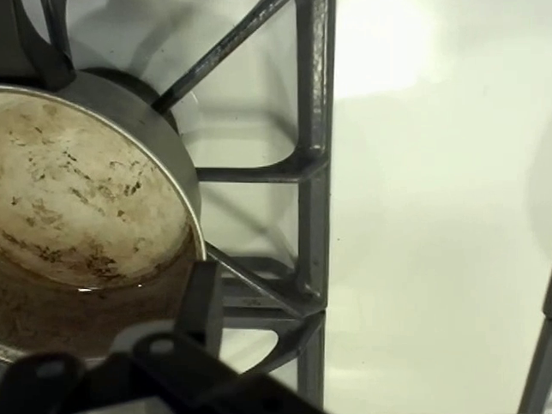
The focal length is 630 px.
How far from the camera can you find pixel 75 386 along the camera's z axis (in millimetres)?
104

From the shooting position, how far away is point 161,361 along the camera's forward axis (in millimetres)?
110

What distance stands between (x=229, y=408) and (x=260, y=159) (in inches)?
11.46

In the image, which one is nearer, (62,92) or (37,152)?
(62,92)

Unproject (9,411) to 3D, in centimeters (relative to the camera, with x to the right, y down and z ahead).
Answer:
(-4.1, 3.2, 9.7)

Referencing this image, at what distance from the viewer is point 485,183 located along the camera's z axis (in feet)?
1.214

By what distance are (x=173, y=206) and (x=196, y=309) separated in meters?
0.217

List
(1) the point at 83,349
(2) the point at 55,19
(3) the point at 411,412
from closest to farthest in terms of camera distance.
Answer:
1. (2) the point at 55,19
2. (1) the point at 83,349
3. (3) the point at 411,412

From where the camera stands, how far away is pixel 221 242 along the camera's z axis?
42.1 centimetres

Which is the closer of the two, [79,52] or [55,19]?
[55,19]

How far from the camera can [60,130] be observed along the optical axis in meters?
0.321

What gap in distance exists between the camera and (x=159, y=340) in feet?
0.379

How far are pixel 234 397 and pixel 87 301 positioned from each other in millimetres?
299

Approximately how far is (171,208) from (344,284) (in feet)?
0.461

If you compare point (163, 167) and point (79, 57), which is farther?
point (79, 57)

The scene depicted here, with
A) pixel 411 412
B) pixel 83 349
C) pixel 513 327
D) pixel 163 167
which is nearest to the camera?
pixel 163 167

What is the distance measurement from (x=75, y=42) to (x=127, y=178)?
3.29 inches

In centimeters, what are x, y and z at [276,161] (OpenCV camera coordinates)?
(0.0, -2.7, 37.5)

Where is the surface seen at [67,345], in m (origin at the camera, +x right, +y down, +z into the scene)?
(-0.117, 0.077, 0.351)

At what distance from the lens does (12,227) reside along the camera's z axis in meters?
0.356

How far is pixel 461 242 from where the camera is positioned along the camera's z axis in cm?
39.7

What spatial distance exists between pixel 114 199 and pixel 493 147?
0.213 meters

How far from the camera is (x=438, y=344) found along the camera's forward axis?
0.449 meters
